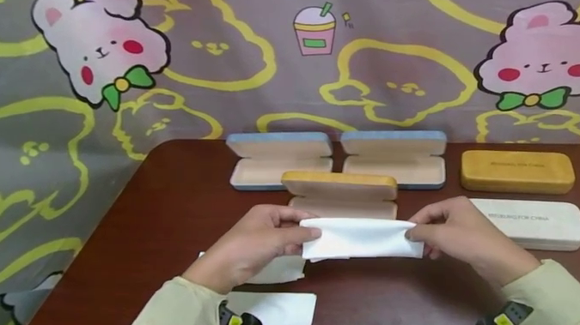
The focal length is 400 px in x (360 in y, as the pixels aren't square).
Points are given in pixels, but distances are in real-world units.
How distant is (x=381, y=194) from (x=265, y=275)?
198 mm

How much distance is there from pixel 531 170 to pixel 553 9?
243mm

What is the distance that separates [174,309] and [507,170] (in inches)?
17.89

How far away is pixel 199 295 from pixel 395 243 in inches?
8.42

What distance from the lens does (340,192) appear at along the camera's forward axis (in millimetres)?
587

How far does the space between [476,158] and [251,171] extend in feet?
1.17

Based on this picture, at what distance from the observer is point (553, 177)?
20.28 inches

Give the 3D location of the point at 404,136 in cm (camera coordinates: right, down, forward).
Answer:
(16.6, -4.2, 57.4)

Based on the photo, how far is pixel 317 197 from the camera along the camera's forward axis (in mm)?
608

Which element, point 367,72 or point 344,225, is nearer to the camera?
point 344,225

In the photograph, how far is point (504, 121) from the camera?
0.59 meters

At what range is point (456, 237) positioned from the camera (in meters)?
0.39

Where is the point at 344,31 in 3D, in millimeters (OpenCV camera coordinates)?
(72, -194, 534)

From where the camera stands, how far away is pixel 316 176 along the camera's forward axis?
1.834ft

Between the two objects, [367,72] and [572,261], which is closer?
[572,261]

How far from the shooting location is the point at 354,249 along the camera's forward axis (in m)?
0.47

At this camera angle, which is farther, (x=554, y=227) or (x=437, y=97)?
(x=437, y=97)

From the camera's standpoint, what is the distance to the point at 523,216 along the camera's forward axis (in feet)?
1.58

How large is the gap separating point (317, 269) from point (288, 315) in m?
0.07

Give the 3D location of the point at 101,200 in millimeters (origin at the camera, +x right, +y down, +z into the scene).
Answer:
(-279, 64, 690)

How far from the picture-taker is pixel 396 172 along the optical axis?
0.65 meters
